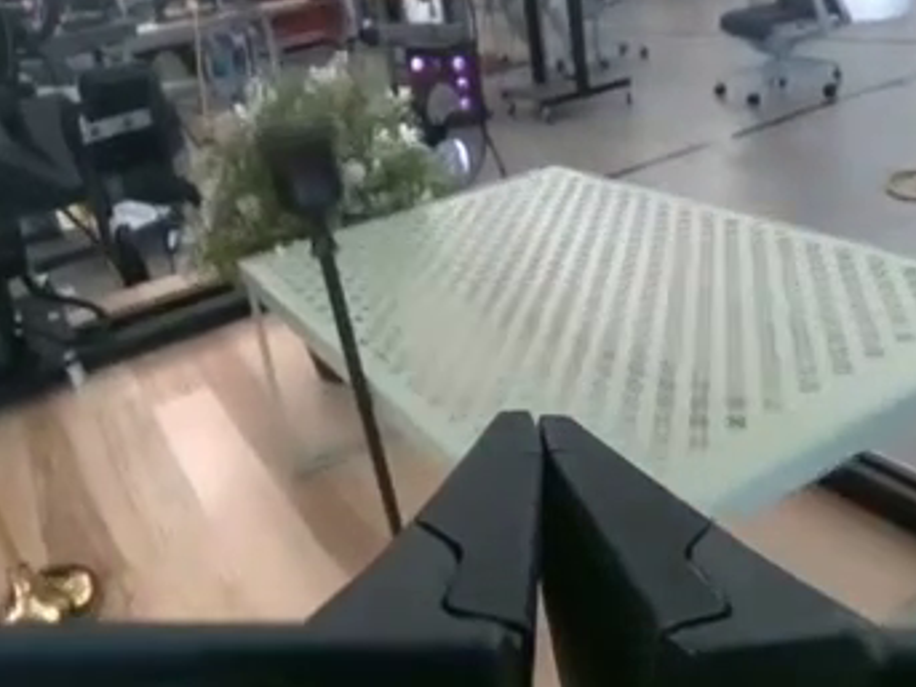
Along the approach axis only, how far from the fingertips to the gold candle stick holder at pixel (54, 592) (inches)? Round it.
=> Approximately 10 inches.
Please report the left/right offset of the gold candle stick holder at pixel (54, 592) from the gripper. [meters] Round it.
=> Something like 0.21 meters left.
